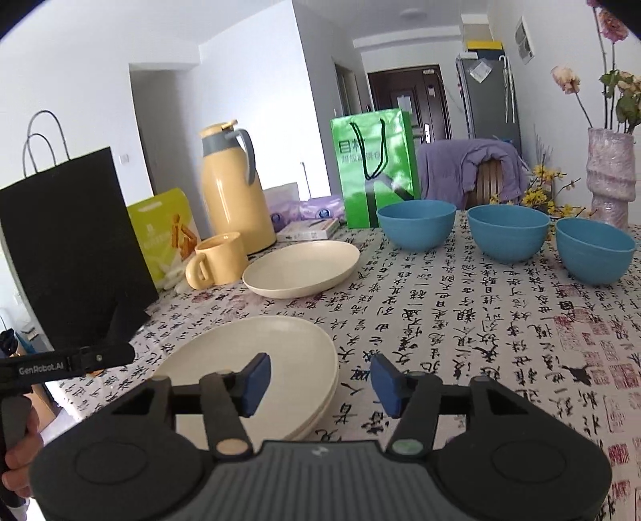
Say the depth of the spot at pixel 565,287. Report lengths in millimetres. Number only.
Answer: 327
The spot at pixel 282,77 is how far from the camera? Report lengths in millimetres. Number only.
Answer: 2528
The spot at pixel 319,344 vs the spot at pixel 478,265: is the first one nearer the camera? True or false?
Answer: true
